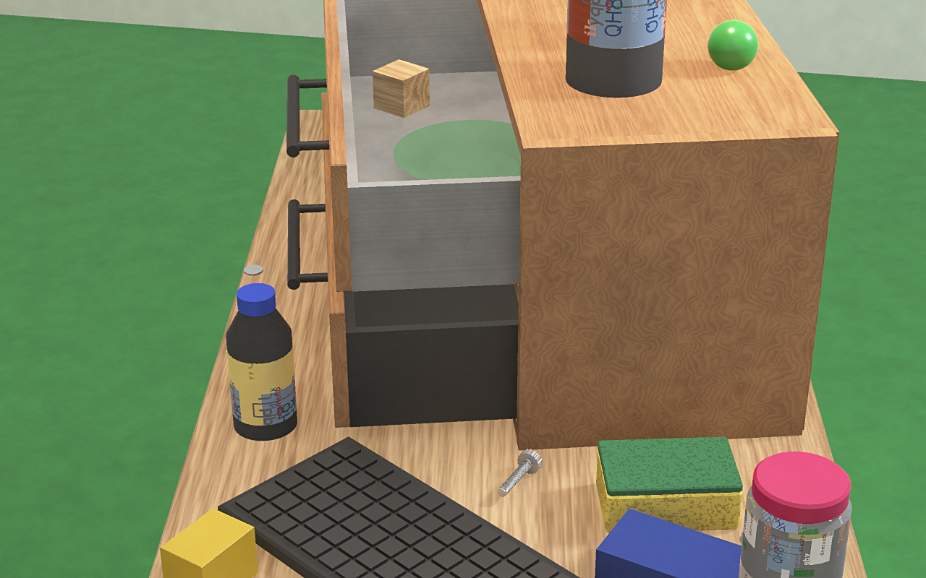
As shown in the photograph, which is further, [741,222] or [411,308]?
[411,308]

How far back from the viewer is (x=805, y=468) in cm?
105.1

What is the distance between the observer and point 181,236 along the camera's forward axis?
3544 millimetres

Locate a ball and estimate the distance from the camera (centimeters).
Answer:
(733, 45), 128.1 centimeters

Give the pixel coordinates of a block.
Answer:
(211, 549)

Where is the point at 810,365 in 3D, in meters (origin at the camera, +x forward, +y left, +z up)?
(1.301, -0.276, -0.061)

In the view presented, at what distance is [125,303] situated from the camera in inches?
129.64

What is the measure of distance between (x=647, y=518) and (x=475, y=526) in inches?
4.92

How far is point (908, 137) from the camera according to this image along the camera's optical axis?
398.4 centimetres

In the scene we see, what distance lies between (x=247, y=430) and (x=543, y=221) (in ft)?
1.001

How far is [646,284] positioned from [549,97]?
0.162 metres

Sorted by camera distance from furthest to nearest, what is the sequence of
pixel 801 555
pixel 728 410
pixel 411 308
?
pixel 411 308, pixel 728 410, pixel 801 555

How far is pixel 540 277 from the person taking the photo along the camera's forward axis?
4.040 ft

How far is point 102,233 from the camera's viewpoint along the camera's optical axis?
3.559m

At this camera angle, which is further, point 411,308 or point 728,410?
point 411,308

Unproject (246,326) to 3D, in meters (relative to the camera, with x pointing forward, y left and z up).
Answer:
(1.279, 0.169, -0.029)

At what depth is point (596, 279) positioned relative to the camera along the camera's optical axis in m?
1.237

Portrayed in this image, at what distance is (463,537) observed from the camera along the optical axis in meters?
1.187

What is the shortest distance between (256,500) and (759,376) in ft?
1.326
